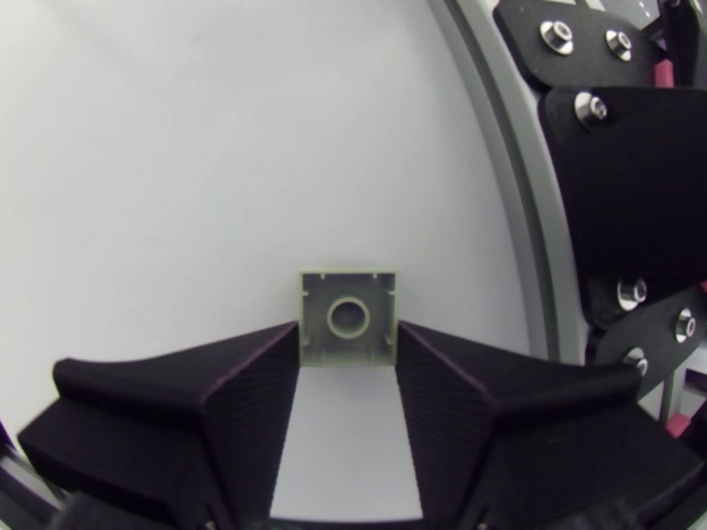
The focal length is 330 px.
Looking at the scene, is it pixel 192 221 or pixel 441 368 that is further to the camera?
pixel 192 221

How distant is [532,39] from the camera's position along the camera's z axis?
80mm

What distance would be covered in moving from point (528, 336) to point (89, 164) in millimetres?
217

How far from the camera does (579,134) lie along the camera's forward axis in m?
0.081

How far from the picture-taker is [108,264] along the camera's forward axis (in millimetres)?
120

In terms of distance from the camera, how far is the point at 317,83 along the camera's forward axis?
0.121 meters

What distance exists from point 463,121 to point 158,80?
5.47 inches

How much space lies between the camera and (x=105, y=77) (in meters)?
0.115

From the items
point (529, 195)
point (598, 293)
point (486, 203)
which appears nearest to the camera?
point (598, 293)

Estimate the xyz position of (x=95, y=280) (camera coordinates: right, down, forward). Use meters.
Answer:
(-0.118, 0.010, 0.119)

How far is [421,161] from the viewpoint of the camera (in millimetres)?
125

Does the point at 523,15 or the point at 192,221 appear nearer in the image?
the point at 523,15

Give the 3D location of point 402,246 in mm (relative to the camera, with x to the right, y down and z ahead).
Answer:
(19, -7, 126)

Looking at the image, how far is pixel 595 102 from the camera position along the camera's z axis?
0.076 meters

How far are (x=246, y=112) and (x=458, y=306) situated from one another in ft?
0.381

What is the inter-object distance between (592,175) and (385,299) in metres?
0.074

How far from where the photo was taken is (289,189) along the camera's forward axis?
0.402ft
